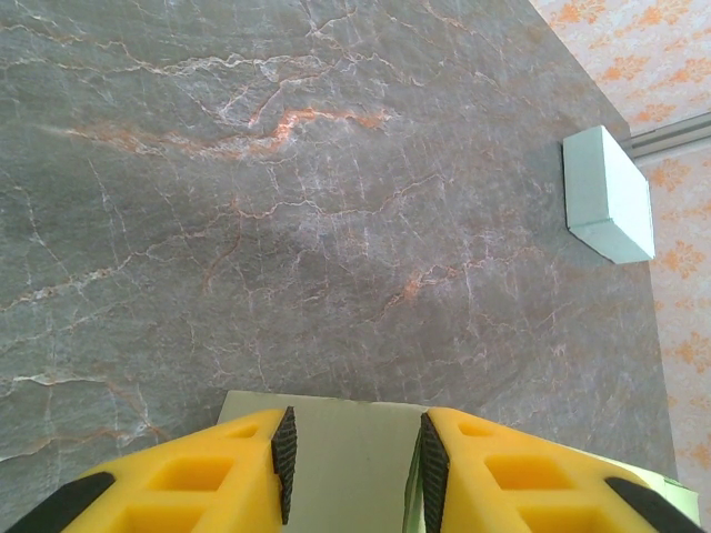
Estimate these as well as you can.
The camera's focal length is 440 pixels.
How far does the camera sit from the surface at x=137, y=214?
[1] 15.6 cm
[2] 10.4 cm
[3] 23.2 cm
[1]

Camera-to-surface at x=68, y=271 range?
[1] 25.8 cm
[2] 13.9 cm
[2]

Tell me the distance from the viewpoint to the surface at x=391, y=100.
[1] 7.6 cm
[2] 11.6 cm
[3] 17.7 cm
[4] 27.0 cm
[4]

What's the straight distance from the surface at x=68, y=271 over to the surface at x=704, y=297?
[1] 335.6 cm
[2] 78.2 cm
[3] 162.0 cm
[2]

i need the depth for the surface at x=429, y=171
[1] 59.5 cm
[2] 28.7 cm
[2]

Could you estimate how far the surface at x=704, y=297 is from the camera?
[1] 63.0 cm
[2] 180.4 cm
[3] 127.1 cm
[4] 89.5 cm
[1]

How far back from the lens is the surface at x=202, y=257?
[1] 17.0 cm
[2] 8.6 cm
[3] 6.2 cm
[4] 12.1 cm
[1]

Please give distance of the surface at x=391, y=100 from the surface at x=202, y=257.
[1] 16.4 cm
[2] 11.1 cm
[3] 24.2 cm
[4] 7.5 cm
[1]

